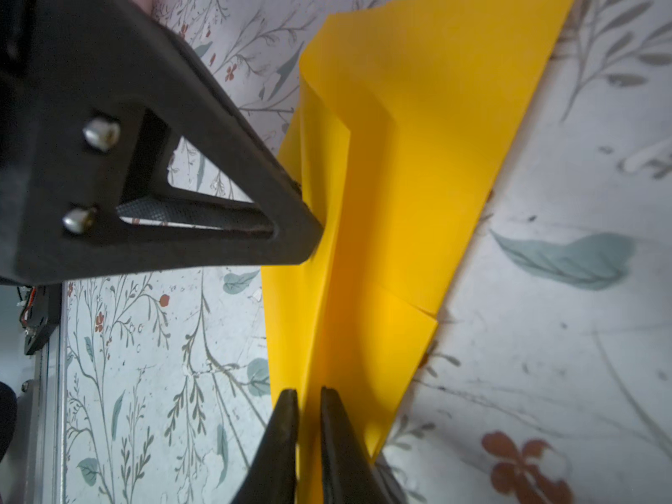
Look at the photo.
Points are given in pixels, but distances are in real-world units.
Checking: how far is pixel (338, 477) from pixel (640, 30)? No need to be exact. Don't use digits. One hundred twenty-five millimetres
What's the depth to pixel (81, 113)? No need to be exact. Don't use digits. Fifty millimetres
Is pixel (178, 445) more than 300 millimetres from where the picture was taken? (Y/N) N
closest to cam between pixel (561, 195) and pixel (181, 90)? Pixel (181, 90)
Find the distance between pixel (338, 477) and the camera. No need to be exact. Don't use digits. Sixty-two millimetres
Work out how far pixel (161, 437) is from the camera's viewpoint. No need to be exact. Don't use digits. One hundred forty-four millimetres
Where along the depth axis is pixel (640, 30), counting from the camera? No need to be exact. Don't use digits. Seventy-seven millimetres
